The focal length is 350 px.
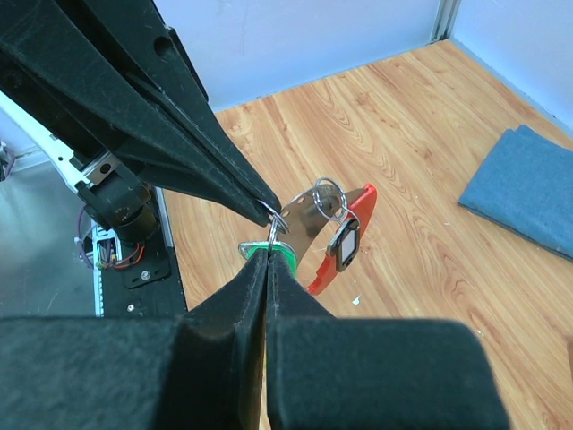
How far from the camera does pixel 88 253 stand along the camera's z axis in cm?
56.9

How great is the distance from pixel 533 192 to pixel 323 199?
1.696 ft

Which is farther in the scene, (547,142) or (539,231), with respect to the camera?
(547,142)

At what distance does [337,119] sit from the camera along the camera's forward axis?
27.10 inches

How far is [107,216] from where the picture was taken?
45.2cm

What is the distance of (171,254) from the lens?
0.548 meters

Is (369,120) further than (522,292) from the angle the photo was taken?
Yes

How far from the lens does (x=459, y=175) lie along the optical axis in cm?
58.4

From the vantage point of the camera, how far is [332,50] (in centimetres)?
79.2

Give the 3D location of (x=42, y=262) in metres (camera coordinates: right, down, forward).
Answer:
(-0.397, 0.081, 0.567)

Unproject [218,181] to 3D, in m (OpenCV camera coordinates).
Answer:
(-0.028, -0.013, 0.146)

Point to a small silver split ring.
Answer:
(273,225)

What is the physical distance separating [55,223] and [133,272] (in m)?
0.205

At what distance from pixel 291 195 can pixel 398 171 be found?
0.625 feet

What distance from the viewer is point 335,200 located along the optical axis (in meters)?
0.172

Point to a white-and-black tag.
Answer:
[345,248]

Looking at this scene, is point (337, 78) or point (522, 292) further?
point (337, 78)

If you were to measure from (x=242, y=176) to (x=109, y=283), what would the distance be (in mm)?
470

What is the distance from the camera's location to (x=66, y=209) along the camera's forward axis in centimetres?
62.7
